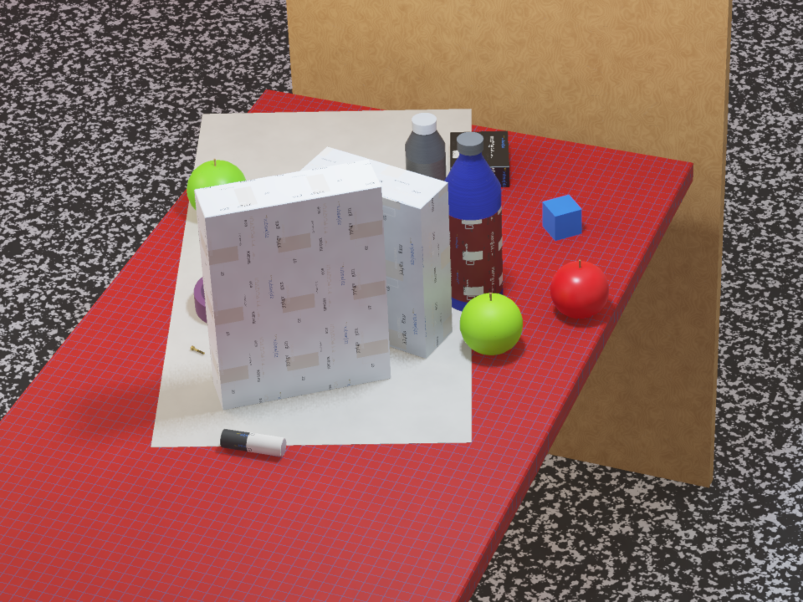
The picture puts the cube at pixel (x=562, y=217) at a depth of 3.2 meters.
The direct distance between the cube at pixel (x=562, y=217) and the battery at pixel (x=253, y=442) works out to 0.5 meters.
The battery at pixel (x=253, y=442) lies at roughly 2.9 meters from the camera.
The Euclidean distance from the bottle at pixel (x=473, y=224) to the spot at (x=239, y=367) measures 0.3 meters.
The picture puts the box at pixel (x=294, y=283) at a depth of 2.9 meters.
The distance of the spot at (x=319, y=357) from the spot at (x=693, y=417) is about 0.9 meters.
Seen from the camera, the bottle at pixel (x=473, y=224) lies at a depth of 3.1 meters.
